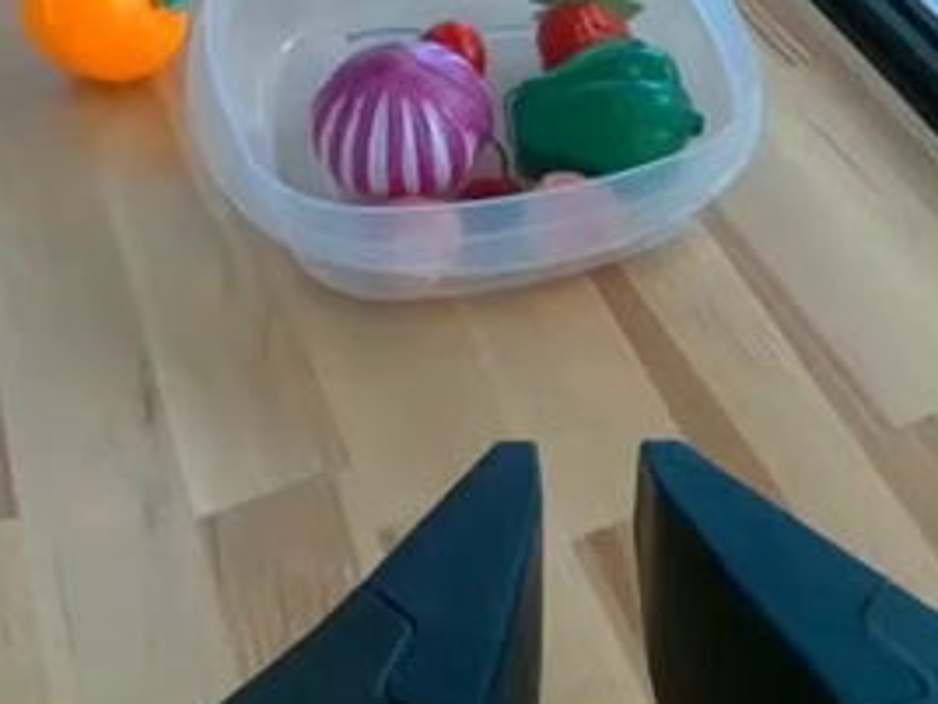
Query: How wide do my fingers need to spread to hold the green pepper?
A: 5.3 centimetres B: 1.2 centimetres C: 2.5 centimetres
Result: A
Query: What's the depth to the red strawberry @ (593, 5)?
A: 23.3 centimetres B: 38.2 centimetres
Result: B
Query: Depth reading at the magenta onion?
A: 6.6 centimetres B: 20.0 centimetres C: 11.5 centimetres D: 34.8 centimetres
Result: D
